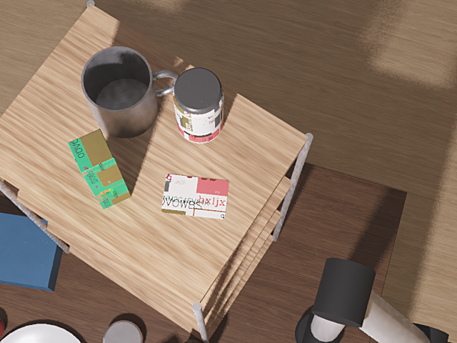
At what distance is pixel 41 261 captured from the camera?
1.66m

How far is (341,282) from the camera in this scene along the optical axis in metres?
1.07

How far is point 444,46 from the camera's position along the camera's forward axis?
2.55 m

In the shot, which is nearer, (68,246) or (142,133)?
(142,133)

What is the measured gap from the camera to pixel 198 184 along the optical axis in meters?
1.05

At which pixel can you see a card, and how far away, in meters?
(195,196), 1.041 meters

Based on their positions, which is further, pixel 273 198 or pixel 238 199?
pixel 273 198

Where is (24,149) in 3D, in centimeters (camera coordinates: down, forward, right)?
(-3.0, 105.8, -28.1)

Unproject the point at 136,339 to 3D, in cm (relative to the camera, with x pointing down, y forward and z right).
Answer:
(35.9, 164.4, -19.8)

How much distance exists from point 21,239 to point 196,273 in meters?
0.78

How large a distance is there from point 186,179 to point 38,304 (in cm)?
79.6

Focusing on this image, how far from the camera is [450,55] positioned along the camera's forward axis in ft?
8.34

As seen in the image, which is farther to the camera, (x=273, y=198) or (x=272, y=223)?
(x=272, y=223)

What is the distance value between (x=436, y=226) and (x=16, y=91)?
1.41 m

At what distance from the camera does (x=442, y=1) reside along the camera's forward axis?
2.60 metres

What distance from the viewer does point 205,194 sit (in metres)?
1.04

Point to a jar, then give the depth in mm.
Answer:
(198, 105), 949 mm

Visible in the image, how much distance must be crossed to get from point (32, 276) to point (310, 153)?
1.08 m

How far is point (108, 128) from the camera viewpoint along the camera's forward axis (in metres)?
1.04
